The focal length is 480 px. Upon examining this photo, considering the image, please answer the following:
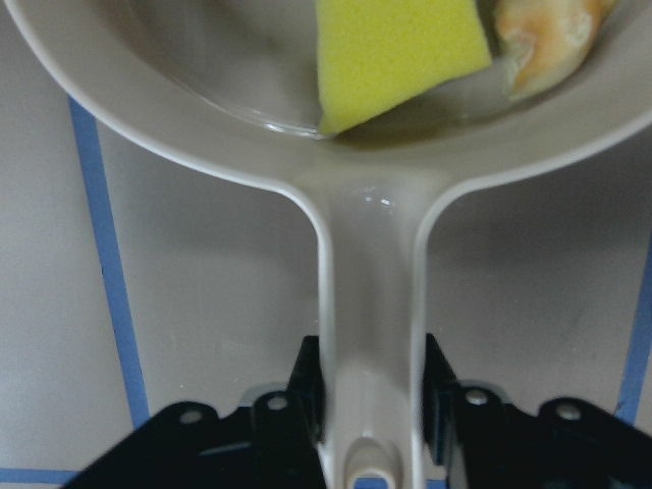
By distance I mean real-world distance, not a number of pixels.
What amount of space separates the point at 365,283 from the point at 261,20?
10.2 centimetres

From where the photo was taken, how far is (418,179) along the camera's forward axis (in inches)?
5.62

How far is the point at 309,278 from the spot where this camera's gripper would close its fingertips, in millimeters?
57

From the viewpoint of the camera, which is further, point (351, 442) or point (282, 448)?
point (351, 442)

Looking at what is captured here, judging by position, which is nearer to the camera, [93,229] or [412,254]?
[412,254]

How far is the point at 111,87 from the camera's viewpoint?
0.148 meters

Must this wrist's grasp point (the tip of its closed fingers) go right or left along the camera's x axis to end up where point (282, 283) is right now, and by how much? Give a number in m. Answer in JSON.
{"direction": "left", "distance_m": 0.034}

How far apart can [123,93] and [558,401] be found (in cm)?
15.1

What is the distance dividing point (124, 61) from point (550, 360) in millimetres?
211

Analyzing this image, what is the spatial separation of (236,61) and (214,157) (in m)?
0.050

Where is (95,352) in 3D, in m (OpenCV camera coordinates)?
(-0.112, 0.051, 0.223)

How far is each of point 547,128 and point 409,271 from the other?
0.069 metres

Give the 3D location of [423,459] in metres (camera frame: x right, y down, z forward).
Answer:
(0.026, 0.063, 0.138)

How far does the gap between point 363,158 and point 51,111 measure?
126 millimetres

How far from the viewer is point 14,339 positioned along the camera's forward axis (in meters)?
0.222

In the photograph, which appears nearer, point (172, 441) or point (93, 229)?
point (172, 441)

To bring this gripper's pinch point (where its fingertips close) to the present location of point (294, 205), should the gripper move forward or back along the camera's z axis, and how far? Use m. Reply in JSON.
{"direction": "forward", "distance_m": 0.038}

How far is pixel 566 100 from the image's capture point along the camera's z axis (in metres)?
0.163

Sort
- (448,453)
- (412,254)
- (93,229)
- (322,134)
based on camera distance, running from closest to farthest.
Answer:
(448,453), (412,254), (322,134), (93,229)

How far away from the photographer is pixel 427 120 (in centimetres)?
18.2

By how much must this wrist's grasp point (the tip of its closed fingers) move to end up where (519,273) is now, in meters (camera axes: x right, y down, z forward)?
(0.067, -0.026, 0.044)

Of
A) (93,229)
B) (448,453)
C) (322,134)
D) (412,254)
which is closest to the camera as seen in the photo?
(448,453)

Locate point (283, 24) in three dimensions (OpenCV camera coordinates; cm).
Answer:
(-1.8, -7.9, 17.2)

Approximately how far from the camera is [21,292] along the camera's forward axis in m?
0.214

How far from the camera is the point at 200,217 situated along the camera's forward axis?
0.200 meters

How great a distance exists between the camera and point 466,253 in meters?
0.201

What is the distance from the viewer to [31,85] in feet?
0.609
